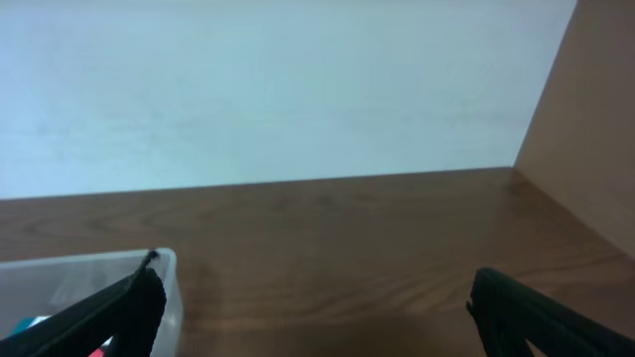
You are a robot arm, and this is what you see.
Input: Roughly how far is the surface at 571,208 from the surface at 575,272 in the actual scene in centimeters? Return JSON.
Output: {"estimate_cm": 18.0}
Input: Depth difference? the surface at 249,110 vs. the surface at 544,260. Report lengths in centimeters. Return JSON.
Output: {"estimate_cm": 11.8}
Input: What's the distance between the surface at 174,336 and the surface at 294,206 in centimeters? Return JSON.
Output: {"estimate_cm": 30.8}
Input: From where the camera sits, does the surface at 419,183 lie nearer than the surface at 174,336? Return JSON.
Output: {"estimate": false}
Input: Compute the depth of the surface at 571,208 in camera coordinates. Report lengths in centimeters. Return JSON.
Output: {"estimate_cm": 60.7}
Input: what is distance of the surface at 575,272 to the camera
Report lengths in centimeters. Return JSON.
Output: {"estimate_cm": 47.9}
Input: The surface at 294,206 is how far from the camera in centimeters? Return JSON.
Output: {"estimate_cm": 62.6}
